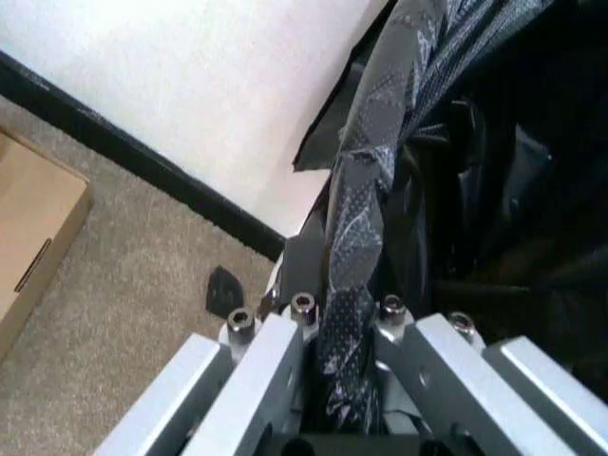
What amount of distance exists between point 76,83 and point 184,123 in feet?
0.439

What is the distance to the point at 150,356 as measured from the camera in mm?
385

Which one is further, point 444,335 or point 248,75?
point 248,75

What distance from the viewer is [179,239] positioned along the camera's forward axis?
1.525 feet

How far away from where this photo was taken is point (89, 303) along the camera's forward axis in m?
0.368

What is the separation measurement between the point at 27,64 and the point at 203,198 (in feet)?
0.783

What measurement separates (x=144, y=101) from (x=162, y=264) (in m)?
0.167

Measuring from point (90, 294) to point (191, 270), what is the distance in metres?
0.128

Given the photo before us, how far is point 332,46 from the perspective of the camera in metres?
0.326

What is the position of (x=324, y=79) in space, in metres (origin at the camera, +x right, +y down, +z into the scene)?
(0.026, -0.128, 0.349)

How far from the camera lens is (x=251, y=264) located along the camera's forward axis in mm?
527

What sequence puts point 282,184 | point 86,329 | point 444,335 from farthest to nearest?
1. point 282,184
2. point 86,329
3. point 444,335

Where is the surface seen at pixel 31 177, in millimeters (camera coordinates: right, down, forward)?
(-295, -44, 334)

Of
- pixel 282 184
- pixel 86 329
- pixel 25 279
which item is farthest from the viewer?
pixel 282 184

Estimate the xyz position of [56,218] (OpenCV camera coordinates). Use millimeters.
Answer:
(-267, -10, 333)

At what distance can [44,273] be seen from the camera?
13.01 inches

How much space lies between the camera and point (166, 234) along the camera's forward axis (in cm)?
45.7

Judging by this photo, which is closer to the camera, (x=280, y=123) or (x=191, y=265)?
(x=280, y=123)

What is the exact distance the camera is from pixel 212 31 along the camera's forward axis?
0.328 m

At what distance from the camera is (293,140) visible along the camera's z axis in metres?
0.401

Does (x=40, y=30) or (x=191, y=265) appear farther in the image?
(x=191, y=265)

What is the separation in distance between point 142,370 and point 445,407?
39.2 cm
